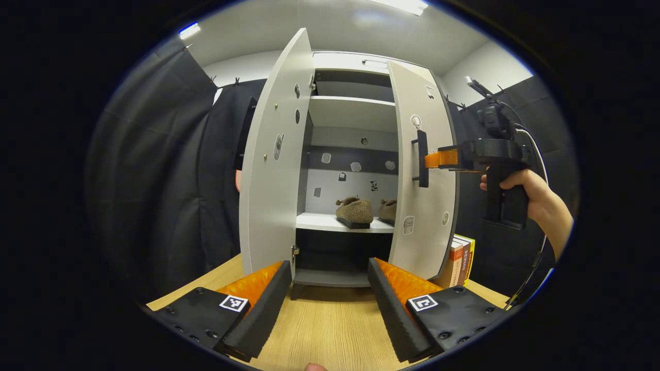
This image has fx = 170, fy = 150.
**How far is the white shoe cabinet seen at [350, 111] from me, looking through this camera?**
About 21.9 in from the camera.

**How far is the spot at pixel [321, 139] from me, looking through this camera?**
About 28.2 in from the camera.

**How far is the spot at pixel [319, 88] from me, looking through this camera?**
About 24.6 in from the camera.

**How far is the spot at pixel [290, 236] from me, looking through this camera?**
About 16.0 in from the camera.

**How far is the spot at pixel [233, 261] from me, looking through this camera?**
About 29.8 in from the camera.

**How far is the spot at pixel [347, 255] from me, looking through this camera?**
About 28.3 in from the camera.

